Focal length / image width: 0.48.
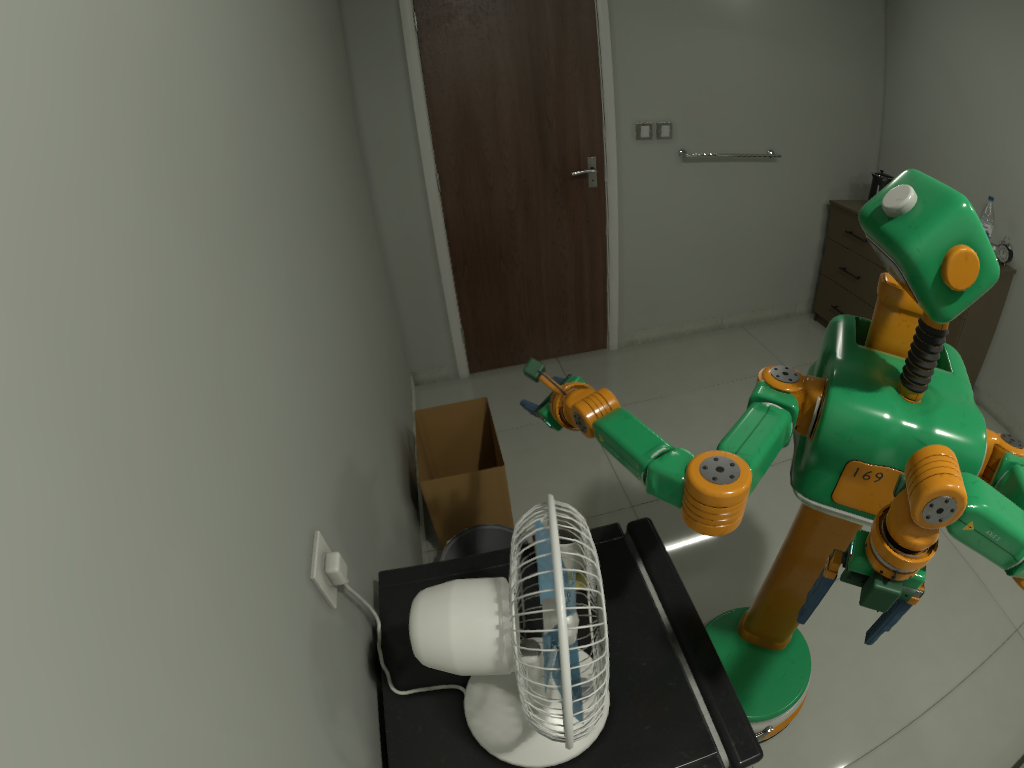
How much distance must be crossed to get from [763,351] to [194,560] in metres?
2.85

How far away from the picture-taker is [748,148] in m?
2.21

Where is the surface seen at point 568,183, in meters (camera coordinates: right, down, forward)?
(0.265, -0.941, 2.185)

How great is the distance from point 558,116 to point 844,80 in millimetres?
1796

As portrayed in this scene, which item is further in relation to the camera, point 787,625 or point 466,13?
point 466,13

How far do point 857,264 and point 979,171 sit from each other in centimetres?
96.2

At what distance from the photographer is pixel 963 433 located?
0.43 m

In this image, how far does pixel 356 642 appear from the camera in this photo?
0.69m

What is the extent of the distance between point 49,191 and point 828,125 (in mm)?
3206

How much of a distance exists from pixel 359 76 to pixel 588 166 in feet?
3.66

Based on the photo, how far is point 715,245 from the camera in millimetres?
2504

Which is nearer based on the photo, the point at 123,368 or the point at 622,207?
the point at 123,368

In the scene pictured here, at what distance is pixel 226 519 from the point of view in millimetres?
405

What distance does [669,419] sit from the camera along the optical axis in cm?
221.4

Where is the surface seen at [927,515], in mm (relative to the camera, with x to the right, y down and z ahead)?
(326, 103, 282)

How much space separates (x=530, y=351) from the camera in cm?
266.4

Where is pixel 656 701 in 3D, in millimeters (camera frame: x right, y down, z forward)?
(209, 459, 593)

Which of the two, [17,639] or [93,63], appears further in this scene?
[93,63]

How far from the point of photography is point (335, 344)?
1.01 meters

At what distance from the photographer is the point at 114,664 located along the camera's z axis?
7.77 inches

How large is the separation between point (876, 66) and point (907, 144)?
0.52 meters

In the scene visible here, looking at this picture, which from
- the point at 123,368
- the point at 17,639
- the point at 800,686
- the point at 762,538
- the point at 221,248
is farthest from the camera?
the point at 762,538

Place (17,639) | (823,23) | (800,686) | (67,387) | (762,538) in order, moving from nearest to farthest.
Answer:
(17,639) < (67,387) < (800,686) < (762,538) < (823,23)
